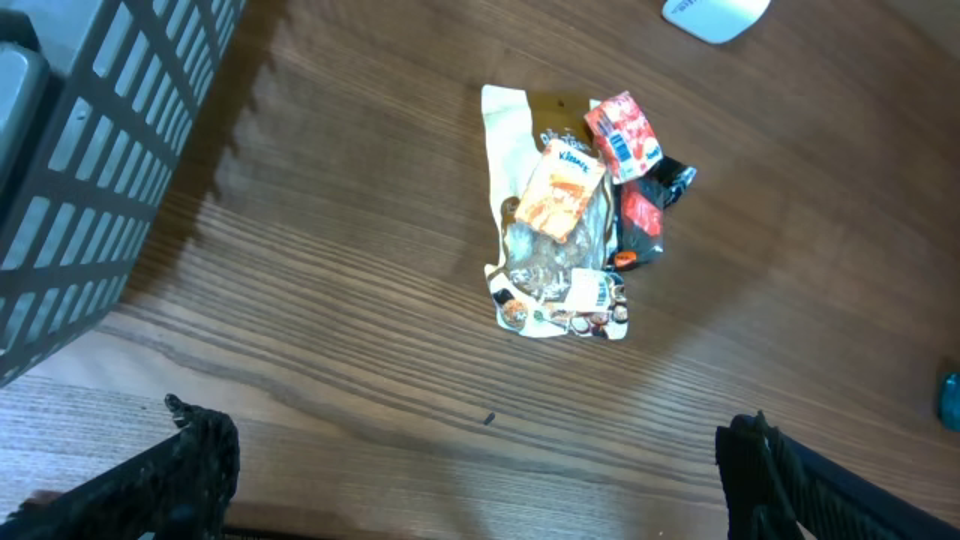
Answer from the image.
What is the forward (approach-axis) distance from the jaw tips to the packet located at column 624, row 140? 368 millimeters
How far should the hand move laterally to line up with the packet located at column 624, row 140? 126 millimeters right
